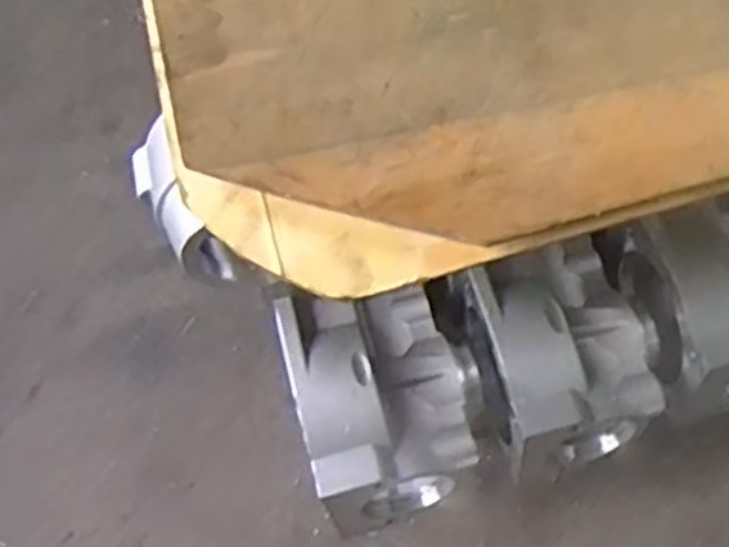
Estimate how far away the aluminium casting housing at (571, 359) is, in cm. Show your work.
Edge pixels: (529, 252), (596, 458)
Actual span ≈ 18.8 cm
Span in the image = √((596 − 529)² + (458 − 252)²) = 217 px
Focal length ≈ 860 px
Depth = focal length × actual span / span in the image = 860 × 18.8 / 217 = 74.5 cm
